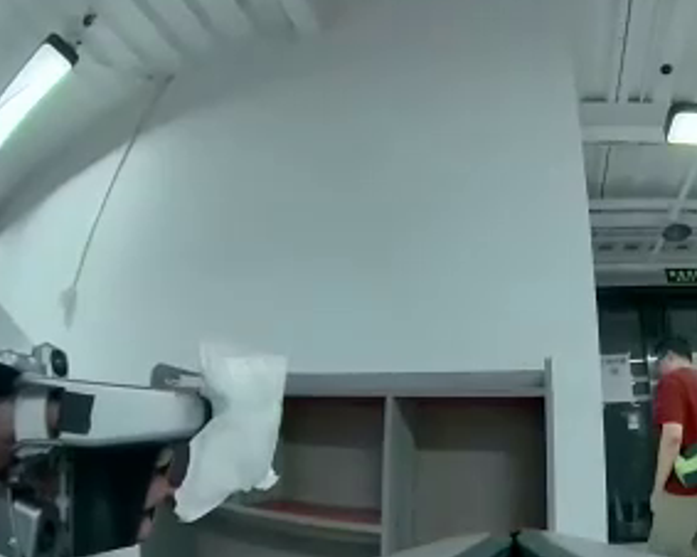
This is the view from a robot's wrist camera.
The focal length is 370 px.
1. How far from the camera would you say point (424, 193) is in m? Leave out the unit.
0.89
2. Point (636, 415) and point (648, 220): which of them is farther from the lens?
point (636, 415)
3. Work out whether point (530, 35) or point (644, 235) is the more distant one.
point (644, 235)
